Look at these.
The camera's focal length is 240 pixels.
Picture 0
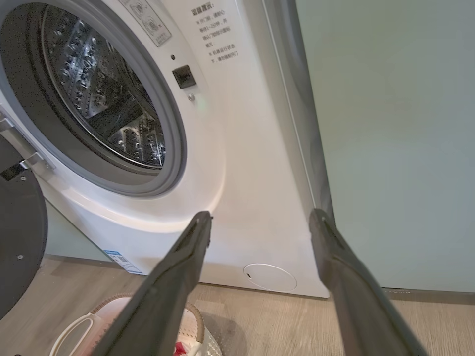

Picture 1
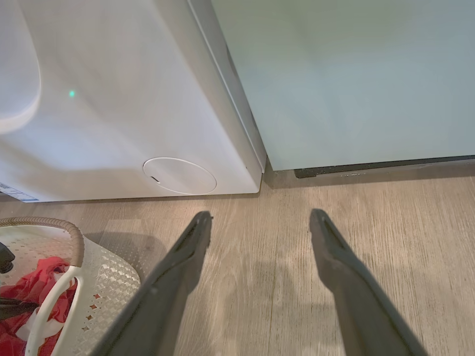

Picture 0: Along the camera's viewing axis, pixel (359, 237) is 33 cm out.
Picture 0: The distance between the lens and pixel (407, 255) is 32 cm.
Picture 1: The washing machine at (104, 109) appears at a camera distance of 27 cm.
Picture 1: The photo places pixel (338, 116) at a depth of 23 cm.
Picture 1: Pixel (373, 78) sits 19 cm from the camera.
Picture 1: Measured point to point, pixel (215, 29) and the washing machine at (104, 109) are 15 cm apart.
